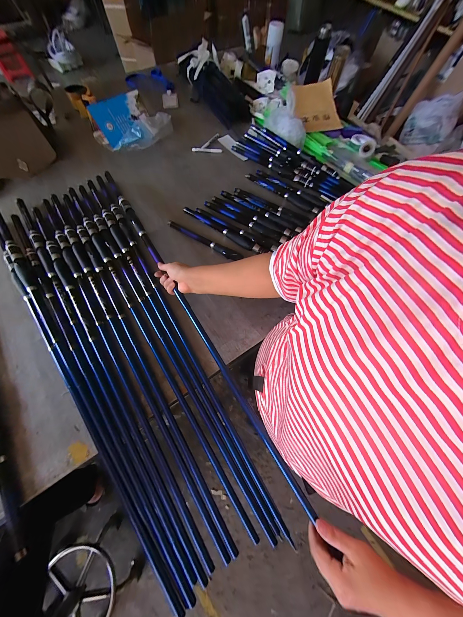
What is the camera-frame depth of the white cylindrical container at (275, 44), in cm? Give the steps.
Edges: (277, 20), (271, 68)
Actual span across the line of sight ~ 23.8 cm
Span in pixels = sqrt((277 - 271)**2 + (68 - 20)**2) = 48 px
Focal length ~ 200 px
Depth = focal length * actual span / span in pixels = 200 * 23.8 / 48 = 99.2 cm
